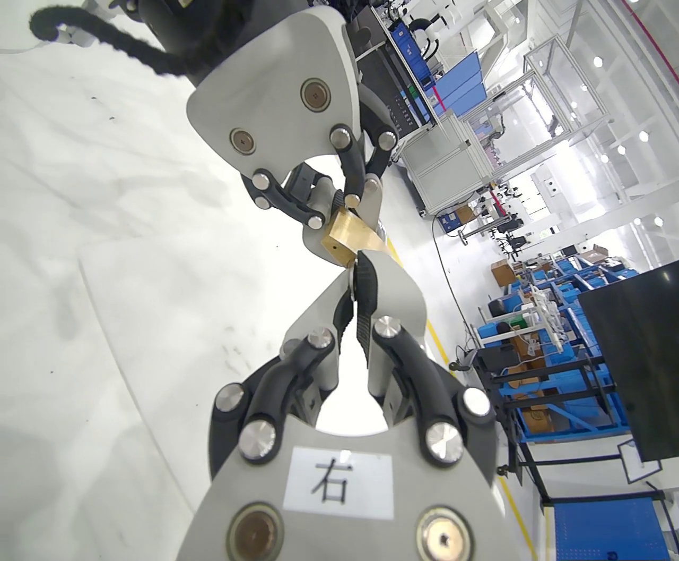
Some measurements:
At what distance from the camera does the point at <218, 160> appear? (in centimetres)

27.7 centimetres

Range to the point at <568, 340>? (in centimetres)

214.0 centimetres

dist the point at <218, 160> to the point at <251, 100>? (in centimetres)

20.9 centimetres

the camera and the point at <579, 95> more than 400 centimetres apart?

no

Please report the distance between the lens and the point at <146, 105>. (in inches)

9.3 inches

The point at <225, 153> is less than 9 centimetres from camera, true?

no

